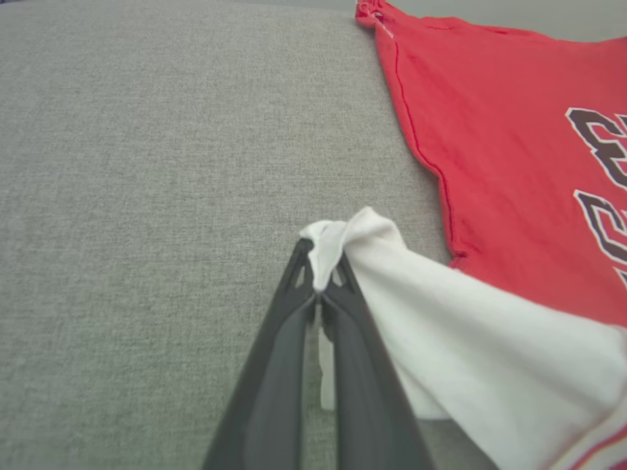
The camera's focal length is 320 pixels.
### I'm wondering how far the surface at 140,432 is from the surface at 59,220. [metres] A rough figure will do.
0.09 metres

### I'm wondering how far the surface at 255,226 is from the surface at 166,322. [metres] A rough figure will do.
0.05 metres

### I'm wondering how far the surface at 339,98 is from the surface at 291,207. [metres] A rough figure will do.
0.09 metres

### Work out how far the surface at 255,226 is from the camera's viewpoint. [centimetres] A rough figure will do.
14 centimetres

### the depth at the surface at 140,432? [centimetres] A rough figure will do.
10 centimetres

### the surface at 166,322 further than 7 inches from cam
no

